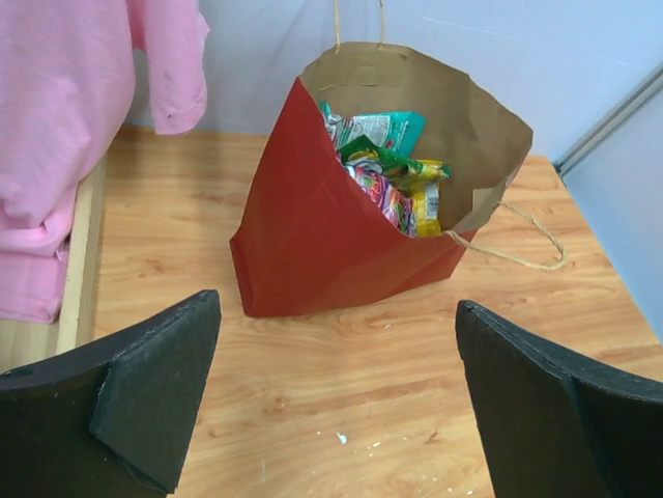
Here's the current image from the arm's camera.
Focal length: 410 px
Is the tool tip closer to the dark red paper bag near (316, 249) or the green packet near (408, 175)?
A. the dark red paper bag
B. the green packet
A.
